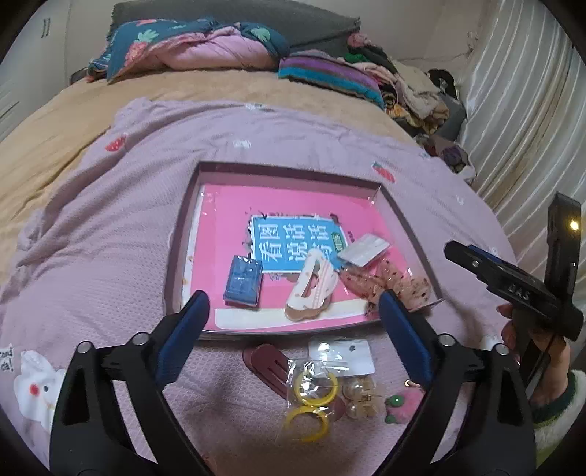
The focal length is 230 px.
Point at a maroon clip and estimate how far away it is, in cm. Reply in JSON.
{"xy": [267, 362], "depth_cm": 16.4}
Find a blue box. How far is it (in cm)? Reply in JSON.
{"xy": [243, 280], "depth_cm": 20.0}
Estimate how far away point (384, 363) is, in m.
0.198
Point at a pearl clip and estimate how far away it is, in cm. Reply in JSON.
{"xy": [361, 399], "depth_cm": 15.3}
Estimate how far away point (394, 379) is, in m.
0.186
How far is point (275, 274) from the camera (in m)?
0.240
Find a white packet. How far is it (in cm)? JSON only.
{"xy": [362, 249], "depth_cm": 27.3}
